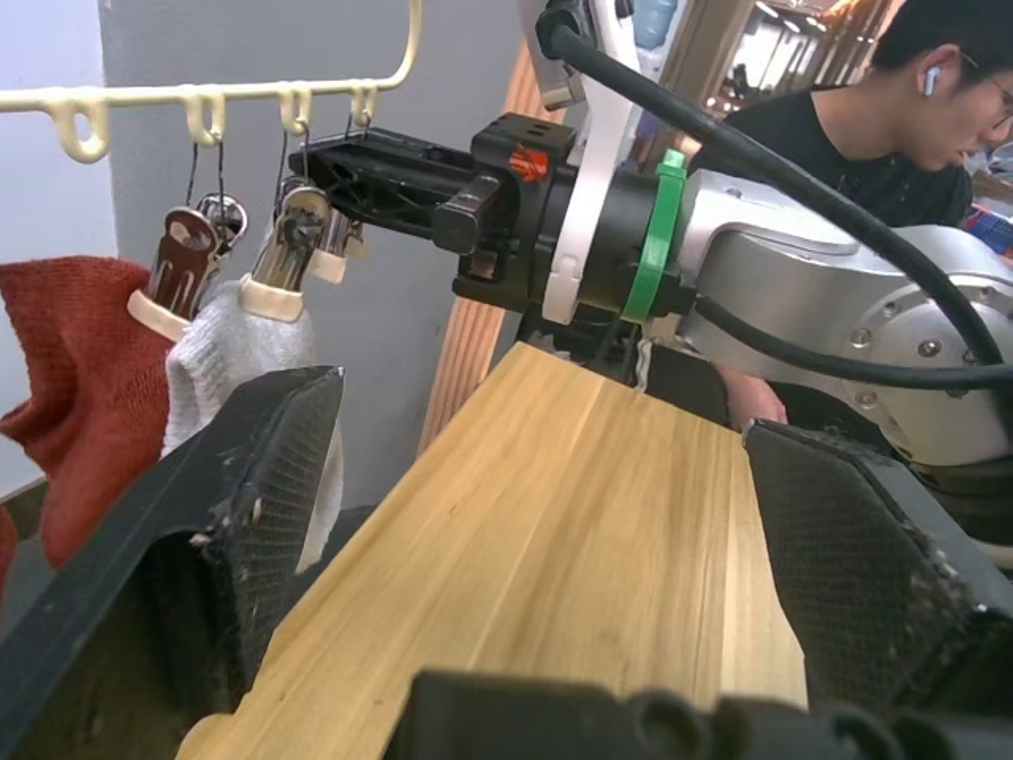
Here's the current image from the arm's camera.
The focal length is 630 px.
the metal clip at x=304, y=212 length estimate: 3.4 cm
